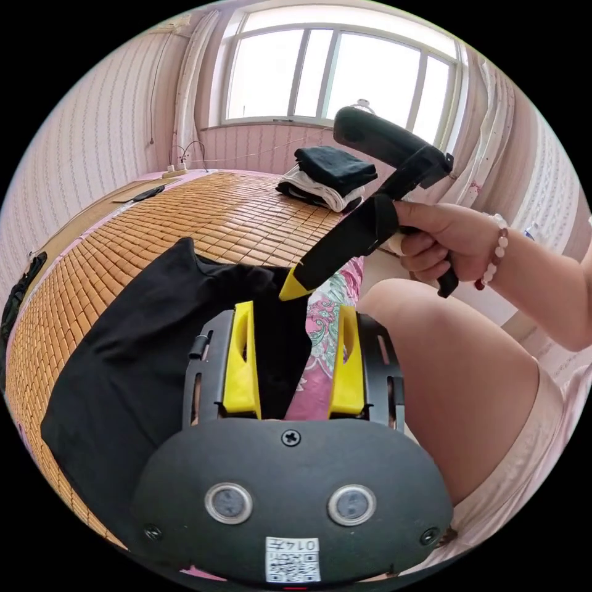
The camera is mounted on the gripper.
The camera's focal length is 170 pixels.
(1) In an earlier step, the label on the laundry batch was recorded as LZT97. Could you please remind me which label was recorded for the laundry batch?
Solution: LZT97
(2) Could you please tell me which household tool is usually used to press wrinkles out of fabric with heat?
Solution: An iron
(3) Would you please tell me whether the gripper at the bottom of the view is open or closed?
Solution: It is open.
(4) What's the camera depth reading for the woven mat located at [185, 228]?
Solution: around 37.2 centimetres
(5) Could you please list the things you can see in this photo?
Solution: I can see a black garment, a stack of folded clothes, a tan tiled mat, a floral cloth, a window, curtains, a person's arm and leg, and two gripper devices with yellow tips.
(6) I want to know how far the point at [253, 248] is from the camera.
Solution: around 33.5 centimetres
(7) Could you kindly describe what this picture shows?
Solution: A person in a room with pink striped walls holds a handheld device over a mat-covered surface where clothes are laid out and stacked.
